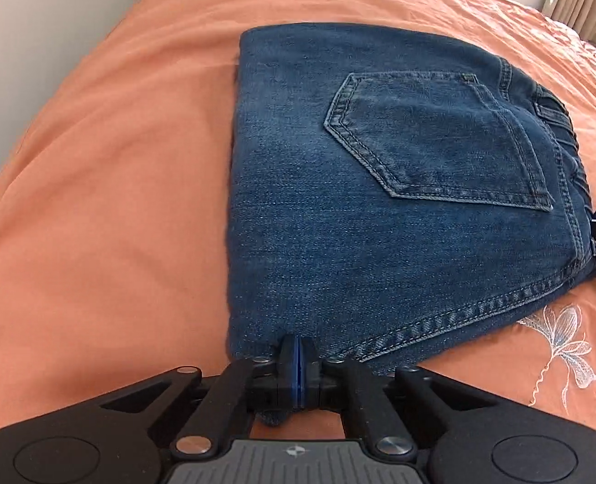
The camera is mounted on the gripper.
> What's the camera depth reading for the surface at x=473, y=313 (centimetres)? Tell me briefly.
It's about 15.2 centimetres away.
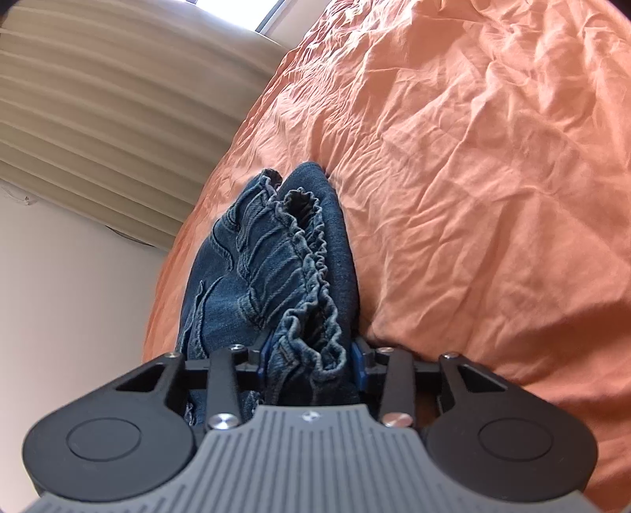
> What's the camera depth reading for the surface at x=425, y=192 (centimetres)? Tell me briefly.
It's about 13.2 centimetres away.
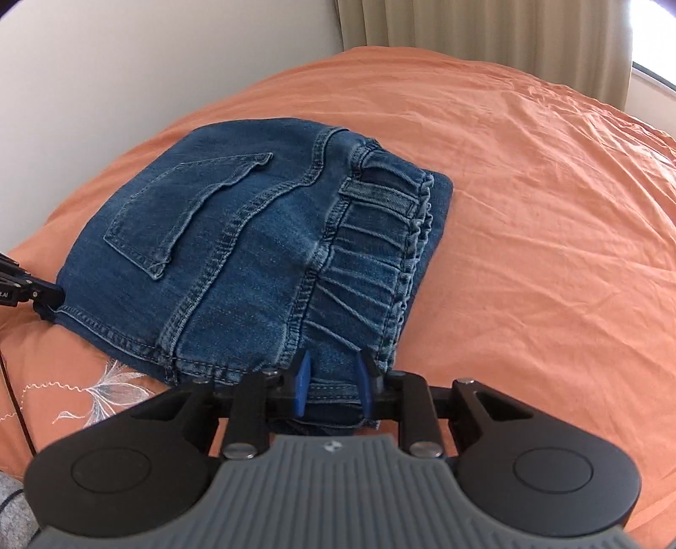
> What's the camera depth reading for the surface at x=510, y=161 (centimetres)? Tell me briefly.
It's about 27.3 centimetres away.
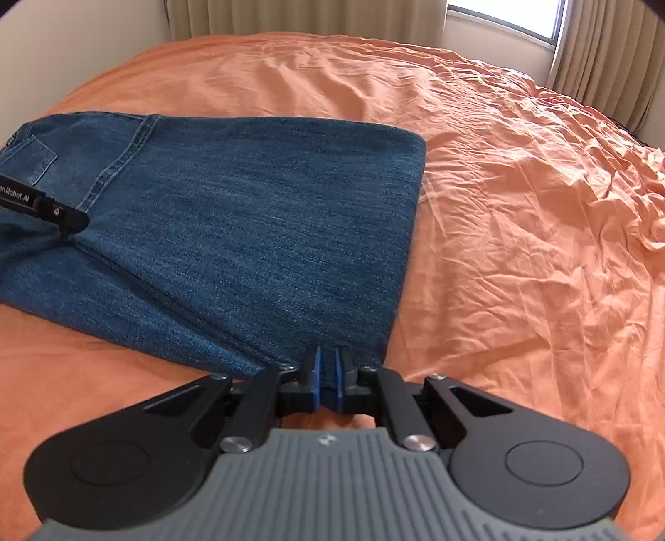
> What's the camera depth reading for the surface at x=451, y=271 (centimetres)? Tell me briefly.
It's about 17.8 centimetres away.
